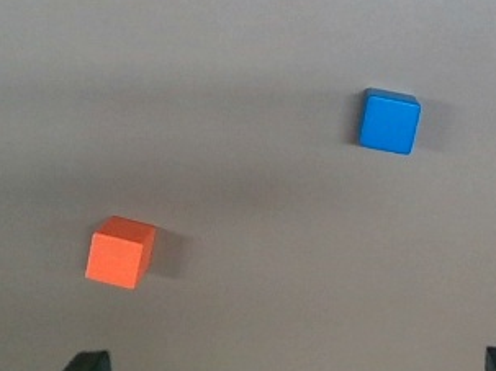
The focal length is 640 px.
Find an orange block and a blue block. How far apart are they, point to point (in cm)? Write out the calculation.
Orange block: pixel (120, 247), depth ≈ 61.3 cm
Blue block: pixel (390, 113), depth ≈ 58.8 cm
Difference in the image plane ≈ 29.0 cm
Depth difference = 61.3 - 58.8 = 2.5 cm
Total distance = √(difference in the image plane² + depth difference²) = √(29.0² + 2.5²) = 29.1 cm
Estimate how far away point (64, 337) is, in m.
0.692
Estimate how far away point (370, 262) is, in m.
0.670
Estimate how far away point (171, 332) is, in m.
0.689
